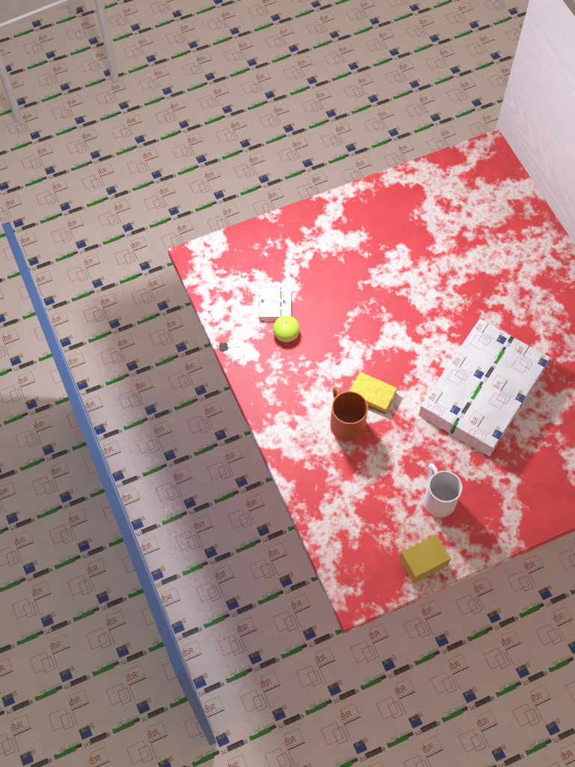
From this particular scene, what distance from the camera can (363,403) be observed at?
257.3cm

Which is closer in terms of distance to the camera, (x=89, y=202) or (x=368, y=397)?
(x=368, y=397)

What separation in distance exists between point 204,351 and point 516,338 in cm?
111.2

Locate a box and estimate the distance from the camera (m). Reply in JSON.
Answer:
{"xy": [274, 302], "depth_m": 2.757}

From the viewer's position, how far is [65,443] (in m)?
3.324

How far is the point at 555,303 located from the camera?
2.786 meters

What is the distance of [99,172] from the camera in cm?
377.4

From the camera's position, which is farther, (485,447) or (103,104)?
(103,104)

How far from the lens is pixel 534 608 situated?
3097mm

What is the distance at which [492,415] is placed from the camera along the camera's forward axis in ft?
8.485

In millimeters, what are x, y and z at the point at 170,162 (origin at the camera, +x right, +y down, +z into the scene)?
(-412, -777, 3794)

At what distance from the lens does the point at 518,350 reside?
266.3cm

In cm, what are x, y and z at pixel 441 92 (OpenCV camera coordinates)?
(56.0, -105.8, 392.9)

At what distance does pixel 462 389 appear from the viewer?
2.617 m

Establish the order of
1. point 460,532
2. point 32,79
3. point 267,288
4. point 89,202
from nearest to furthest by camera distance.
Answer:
point 460,532
point 267,288
point 89,202
point 32,79

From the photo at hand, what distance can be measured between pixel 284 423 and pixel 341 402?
0.150m

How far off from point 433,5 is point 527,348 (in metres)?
1.983

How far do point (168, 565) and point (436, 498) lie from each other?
1.023 metres
